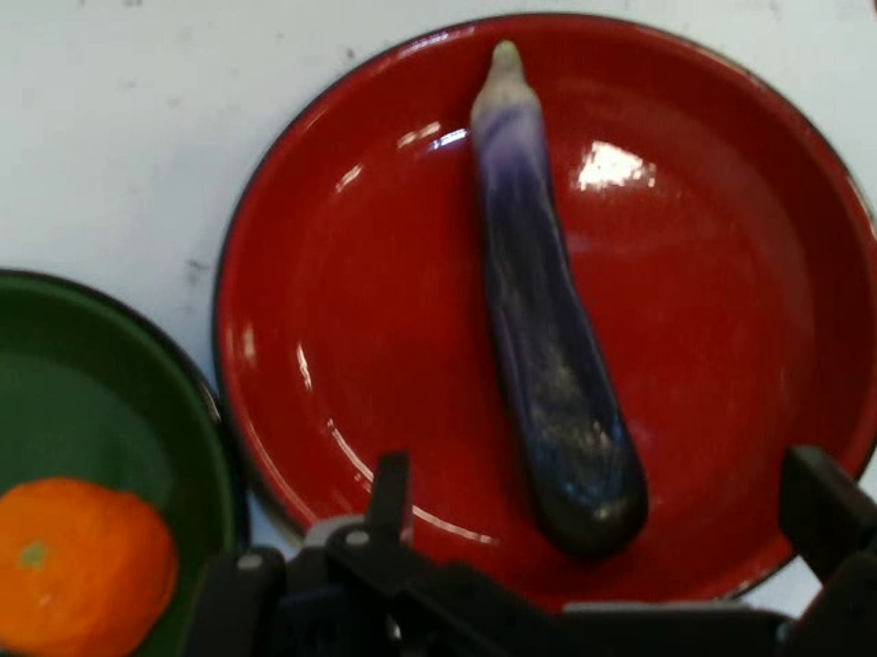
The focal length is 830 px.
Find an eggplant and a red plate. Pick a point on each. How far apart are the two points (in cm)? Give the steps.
Eggplant: at (548, 342), depth ≈ 28.7 cm
Red plate: at (344, 342), depth ≈ 33.0 cm
Difference in the image plane ≈ 7.6 cm
Depth difference = 33.0 - 28.7 = 4.3 cm
Total distance = √(difference in the image plane² + depth difference²) = √(7.6² + 4.3²) = 8.7 cm
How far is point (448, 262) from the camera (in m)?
0.34
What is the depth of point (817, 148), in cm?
31.6
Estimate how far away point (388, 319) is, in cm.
33.3
